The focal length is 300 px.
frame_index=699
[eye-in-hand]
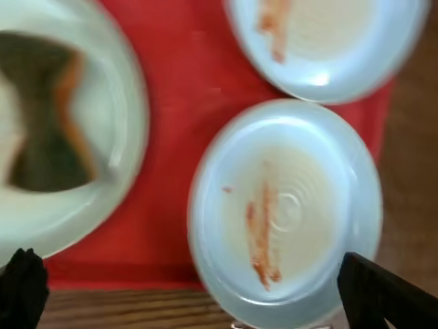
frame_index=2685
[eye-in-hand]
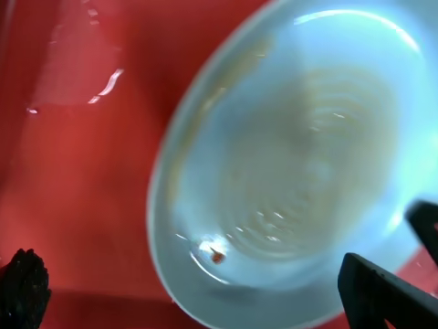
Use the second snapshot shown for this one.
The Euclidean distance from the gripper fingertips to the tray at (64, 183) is 6.2 cm.
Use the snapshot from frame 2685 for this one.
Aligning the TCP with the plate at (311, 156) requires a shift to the right.
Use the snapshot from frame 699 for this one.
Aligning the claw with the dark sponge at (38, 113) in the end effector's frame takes 8.5 cm to the left and 2.6 cm up.
